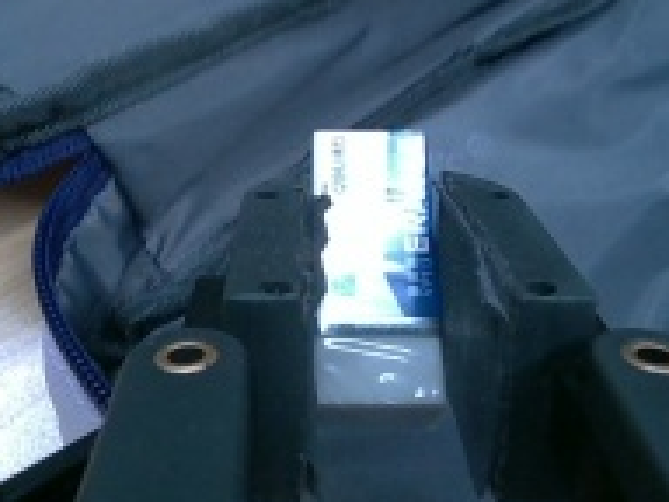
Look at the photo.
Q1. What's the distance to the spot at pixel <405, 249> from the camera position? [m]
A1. 0.103

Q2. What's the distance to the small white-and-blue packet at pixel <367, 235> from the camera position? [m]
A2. 0.104

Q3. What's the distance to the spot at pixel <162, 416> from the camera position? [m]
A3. 0.063

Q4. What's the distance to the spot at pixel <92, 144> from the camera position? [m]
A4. 0.142

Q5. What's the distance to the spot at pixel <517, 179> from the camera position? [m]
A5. 0.178

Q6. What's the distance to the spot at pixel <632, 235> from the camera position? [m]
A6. 0.172

